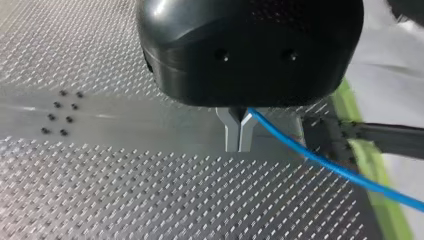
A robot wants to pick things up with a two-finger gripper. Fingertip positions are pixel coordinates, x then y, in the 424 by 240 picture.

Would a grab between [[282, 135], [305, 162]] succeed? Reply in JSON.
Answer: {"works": false, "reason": "finger_hits_object"}

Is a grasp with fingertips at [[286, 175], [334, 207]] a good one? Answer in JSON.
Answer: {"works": false, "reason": "misses"}

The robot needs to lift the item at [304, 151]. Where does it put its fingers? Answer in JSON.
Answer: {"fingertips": [[301, 169], [312, 146]]}

